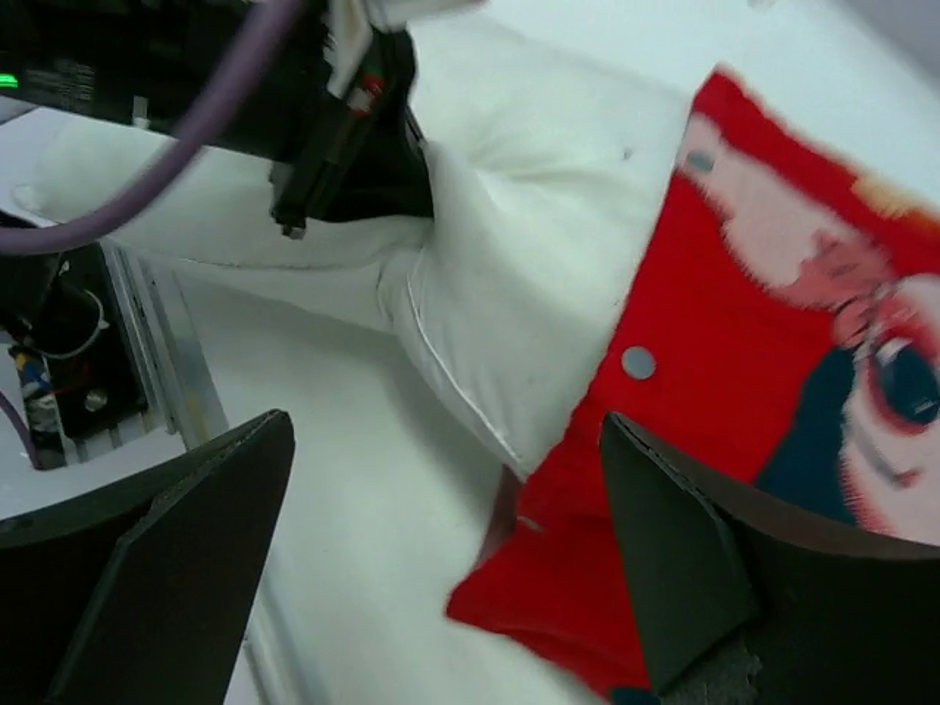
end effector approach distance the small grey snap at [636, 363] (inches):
3.3
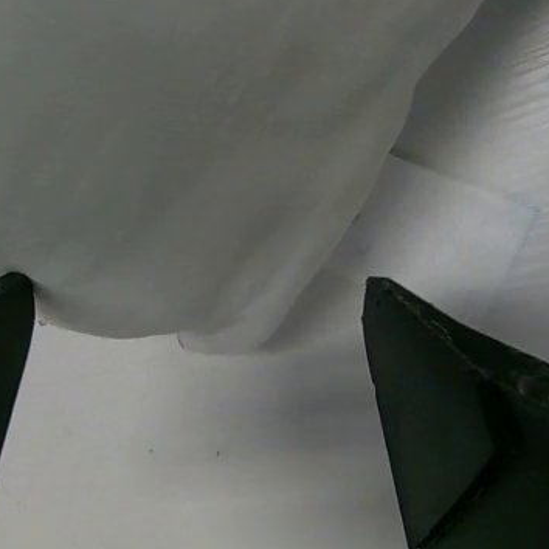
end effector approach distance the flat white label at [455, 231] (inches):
1.9
